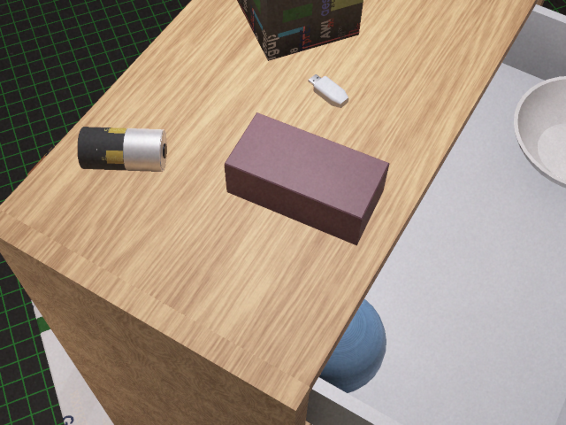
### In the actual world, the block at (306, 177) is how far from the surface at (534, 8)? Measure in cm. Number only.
28.4

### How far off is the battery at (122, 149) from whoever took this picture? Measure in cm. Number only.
44.6

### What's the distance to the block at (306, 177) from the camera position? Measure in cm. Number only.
42.7

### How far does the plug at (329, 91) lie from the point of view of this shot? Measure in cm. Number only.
49.0

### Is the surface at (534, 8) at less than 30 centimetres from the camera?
No

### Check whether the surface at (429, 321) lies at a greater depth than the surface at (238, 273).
Yes

